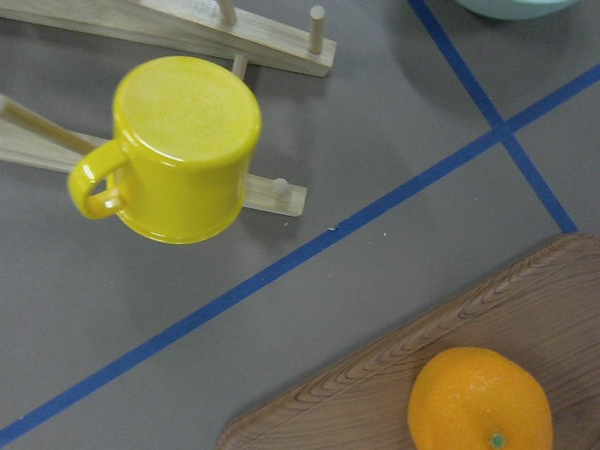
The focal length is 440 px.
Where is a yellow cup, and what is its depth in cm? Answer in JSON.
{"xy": [179, 149], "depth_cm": 18.7}
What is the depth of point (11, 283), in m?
0.294
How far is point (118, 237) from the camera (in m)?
0.297
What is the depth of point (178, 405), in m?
0.285
